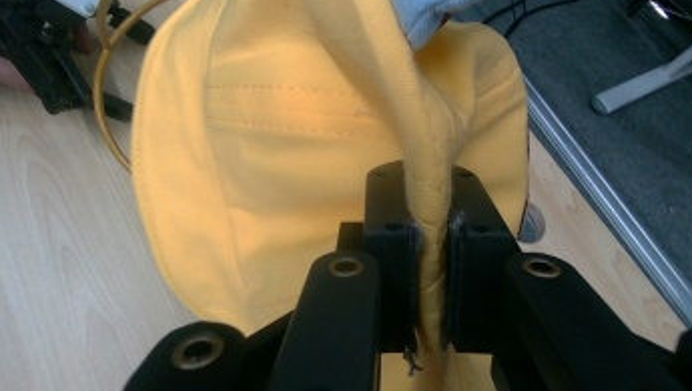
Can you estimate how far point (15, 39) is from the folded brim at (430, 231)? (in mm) 405 mm
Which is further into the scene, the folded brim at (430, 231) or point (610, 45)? Point (610, 45)
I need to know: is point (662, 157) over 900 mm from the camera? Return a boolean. True
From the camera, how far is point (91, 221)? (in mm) 391 mm
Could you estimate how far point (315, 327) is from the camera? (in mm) 59 mm
